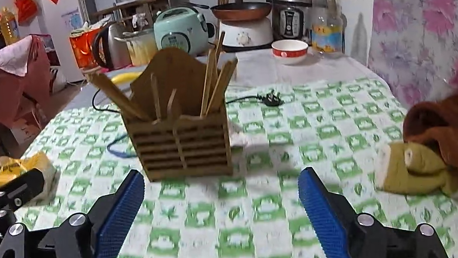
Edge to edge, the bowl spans 10.9 centimeters.
